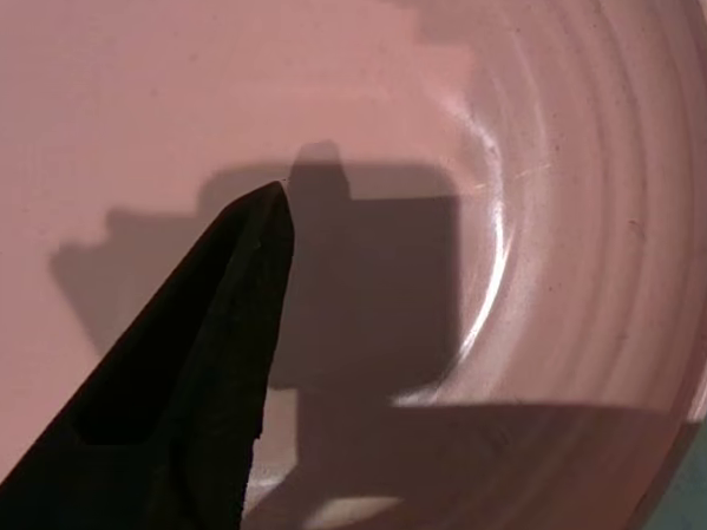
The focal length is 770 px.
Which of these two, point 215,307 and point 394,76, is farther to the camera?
point 394,76

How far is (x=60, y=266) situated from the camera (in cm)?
16.5

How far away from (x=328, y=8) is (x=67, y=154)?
2.35 inches

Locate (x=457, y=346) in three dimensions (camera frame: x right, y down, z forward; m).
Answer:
(0.020, 0.016, 0.150)

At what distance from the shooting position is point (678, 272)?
13.2 cm

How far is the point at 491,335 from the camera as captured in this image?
14.8cm

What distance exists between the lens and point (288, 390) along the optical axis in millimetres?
156

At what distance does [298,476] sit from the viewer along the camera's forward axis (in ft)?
0.504

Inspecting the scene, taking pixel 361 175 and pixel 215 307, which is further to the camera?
pixel 361 175

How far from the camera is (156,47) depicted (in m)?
0.164

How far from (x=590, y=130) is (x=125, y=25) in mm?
96

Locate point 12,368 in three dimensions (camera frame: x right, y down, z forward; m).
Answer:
(-0.065, 0.020, 0.164)

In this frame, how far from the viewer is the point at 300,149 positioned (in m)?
0.158

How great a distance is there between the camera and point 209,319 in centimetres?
9.3

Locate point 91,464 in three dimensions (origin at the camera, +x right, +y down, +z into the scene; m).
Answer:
(-0.024, 0.018, 0.078)

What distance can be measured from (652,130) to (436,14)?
0.162 feet

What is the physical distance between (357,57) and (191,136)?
0.037 m

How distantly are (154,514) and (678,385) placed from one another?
88 mm

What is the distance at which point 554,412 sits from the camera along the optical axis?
14.2 centimetres

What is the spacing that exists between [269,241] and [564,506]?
0.070 meters
